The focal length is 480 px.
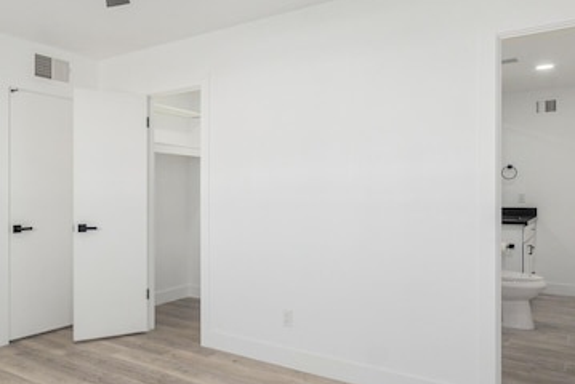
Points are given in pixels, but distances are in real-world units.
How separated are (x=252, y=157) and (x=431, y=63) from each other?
1.39m

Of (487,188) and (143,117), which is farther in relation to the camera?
(143,117)

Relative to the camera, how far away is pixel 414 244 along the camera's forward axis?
10.2 feet

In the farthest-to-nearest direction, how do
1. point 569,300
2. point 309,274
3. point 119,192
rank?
point 569,300 → point 119,192 → point 309,274

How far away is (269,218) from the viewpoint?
3.60 metres

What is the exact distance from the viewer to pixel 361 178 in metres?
3.27

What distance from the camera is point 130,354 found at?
3.60m

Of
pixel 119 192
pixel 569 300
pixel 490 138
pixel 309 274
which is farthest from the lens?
pixel 569 300

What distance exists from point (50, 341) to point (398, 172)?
3138 millimetres

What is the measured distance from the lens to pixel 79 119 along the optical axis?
12.8ft

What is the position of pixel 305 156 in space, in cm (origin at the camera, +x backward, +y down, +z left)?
(-348, -25, -10)

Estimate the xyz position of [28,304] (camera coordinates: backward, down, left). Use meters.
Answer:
(-3.87, 0.99, 2.28)

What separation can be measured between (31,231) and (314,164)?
2527 mm

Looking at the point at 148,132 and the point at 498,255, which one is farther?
the point at 148,132

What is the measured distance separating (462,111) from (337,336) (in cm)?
165

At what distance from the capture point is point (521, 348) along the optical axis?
13.8ft

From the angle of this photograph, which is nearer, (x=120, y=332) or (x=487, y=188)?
(x=487, y=188)

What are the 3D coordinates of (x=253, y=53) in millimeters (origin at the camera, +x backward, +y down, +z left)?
(-3695, -1063, 280)

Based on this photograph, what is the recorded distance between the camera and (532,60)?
5114mm

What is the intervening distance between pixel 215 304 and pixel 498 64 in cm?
259

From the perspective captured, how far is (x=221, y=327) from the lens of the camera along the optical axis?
381cm

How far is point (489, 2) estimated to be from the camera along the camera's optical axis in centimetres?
293

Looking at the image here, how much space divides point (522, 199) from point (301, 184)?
431 centimetres
